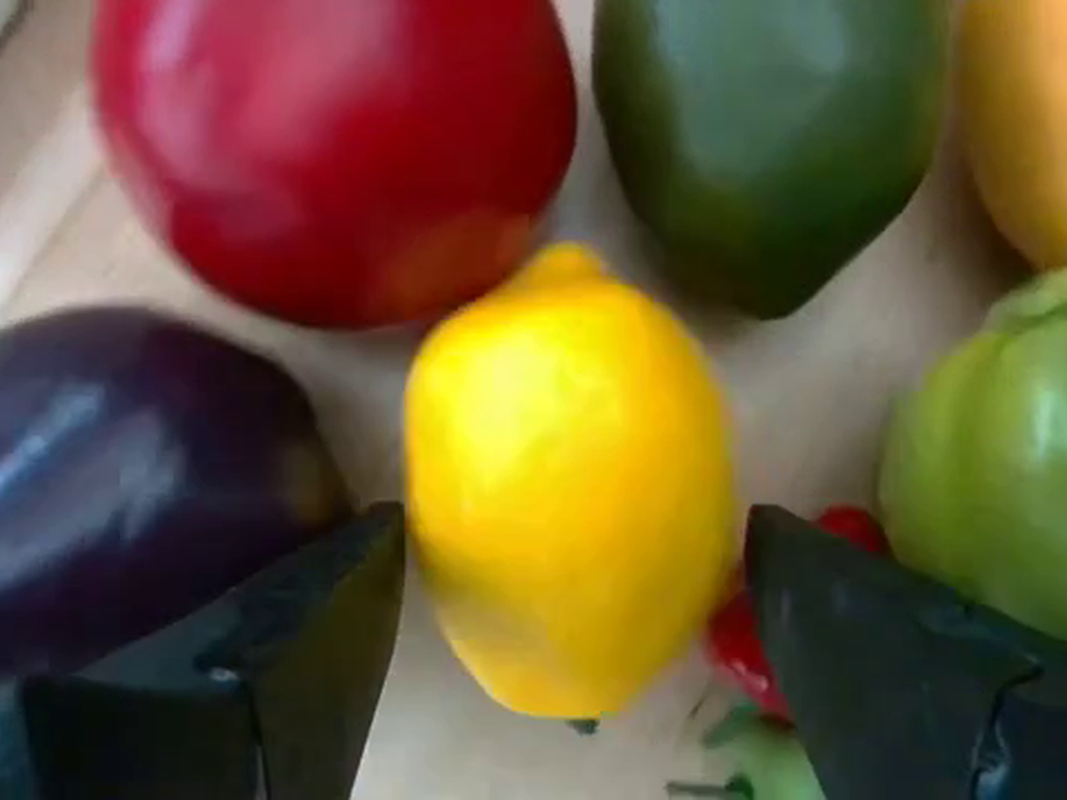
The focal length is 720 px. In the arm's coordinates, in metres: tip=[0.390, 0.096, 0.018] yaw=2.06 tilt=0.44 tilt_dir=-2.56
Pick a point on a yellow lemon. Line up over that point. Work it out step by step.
Yellow lemon: pixel (565, 512)
Spot straight below the gripper: (584, 532)
Error right in the image ~ -0.003 m
Error up in the image ~ 0.004 m
Image right, in the arm's axes = (cos(yaw), sin(yaw)) = (cos(2.06), sin(2.06)) = (-0.470, 0.883)
Image up, in the arm's axes = (-sin(yaw), cos(yaw)) = (-0.883, -0.470)
Move = error right * image right + error up * image up = -0.003 * (-0.470, 0.883) + 0.004 * (-0.883, -0.470) = (-0.002, -0.005) m
Goal = tip + move = (0.390, 0.096) + (-0.002, -0.005) = (0.388, 0.091) m
Length of the move = sqrt((-0.002)**2 + (-0.005)**2) = 0.005 m
Lined up to begin with (within 0.02 m)? 0.005 < 0.02, so yes
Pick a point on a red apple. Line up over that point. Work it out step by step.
Red apple: pixel (334, 145)
Spot straight below the gripper: (584, 532)
Error right in the image ~ -0.031 m
Error up in the image ~ 0.050 m
Image right, in the arm's axes = (cos(yaw), sin(yaw)) = (cos(2.06), sin(2.06)) = (-0.470, 0.883)
Image up, in the arm's axes = (-sin(yaw), cos(yaw)) = (-0.883, -0.470)
Move = error right * image right + error up * image up = -0.031 * (-0.470, 0.883) + 0.050 * (-0.883, -0.470) = (-0.030, -0.051) m
Goal = tip + move = (0.390, 0.096) + (-0.030, -0.051) = (0.360, 0.045) m
Length of the move = sqrt((-0.030)**2 + (-0.051)**2) = 0.059 m
Lined up to begin with (within 0.02 m)? 0.059 >= 0.02, so no
